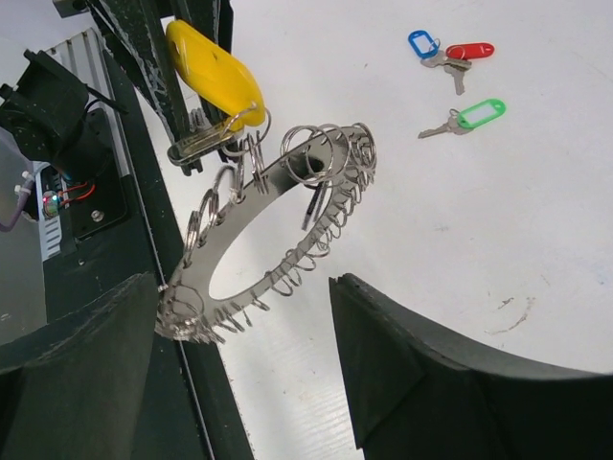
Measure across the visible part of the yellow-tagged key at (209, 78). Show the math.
True size ≈ 1.6 cm
Edges: (197, 91), (232, 57)
Size in the image = sqrt((232 - 197)^2 + (91 - 57)^2) = 49 px
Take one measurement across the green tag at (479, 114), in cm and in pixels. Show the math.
True size ≈ 5.0 cm
Edges: (459, 123), (504, 103)
Size in the image = sqrt((504 - 459)^2 + (123 - 103)^2) = 49 px
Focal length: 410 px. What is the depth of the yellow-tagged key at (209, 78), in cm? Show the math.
Depth = focal length * true size / size in the image = 410 * 1.6 / 49 = 13.4 cm
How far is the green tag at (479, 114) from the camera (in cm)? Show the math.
Depth = focal length * true size / size in the image = 410 * 5.0 / 49 = 41.8 cm
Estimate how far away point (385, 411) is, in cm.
9.4
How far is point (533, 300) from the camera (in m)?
0.320
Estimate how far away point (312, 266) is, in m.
0.378
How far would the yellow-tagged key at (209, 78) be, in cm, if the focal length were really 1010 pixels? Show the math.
Depth = focal length * true size / size in the image = 1010 * 1.6 / 49 = 33.0 cm
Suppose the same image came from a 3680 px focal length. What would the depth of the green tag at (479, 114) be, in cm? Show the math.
Depth = focal length * true size / size in the image = 3680 * 5.0 / 49 = 375.5 cm
